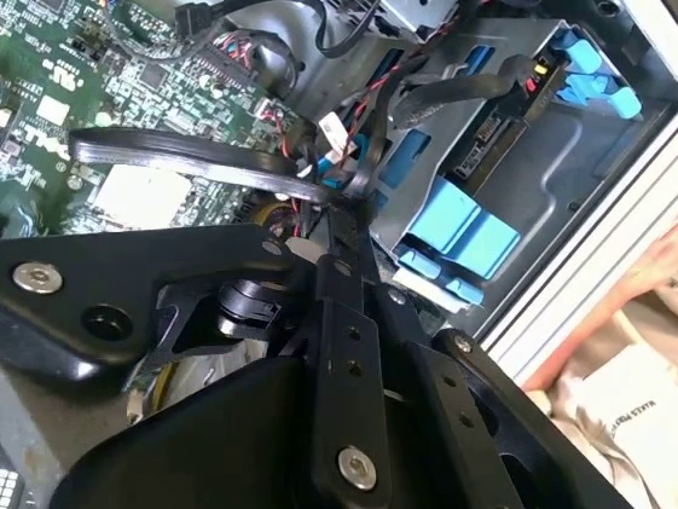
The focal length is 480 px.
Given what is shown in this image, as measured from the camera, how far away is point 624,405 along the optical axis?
0.590 m

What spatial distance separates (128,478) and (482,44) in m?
0.221

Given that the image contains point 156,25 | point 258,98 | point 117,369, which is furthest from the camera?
point 258,98

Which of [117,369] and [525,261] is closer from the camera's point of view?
[117,369]

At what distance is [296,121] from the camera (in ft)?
0.982

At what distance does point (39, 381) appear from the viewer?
0.064 m

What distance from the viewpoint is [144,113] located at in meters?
0.272

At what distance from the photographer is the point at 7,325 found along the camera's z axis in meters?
0.062

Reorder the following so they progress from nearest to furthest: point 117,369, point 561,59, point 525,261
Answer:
point 117,369, point 561,59, point 525,261

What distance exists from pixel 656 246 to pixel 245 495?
63.0 centimetres

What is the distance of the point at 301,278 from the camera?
4.45 inches

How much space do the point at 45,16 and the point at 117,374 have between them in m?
0.251

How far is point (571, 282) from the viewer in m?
0.485

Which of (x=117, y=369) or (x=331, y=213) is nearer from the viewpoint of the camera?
(x=117, y=369)

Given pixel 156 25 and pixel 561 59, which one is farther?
pixel 156 25

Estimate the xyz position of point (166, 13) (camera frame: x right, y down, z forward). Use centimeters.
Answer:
(-9.7, -13.5, 26.5)

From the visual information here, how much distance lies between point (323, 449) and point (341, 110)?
9.03 inches

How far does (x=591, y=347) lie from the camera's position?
0.625 meters

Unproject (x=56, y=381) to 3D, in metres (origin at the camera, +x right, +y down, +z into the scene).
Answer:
(-0.039, 0.018, 0.064)

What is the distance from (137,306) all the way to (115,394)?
0.014 m

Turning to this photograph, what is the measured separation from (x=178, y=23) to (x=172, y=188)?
0.095 m

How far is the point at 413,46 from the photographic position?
245 mm

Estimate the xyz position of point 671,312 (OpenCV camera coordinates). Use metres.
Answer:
(0.443, 0.078, 0.651)
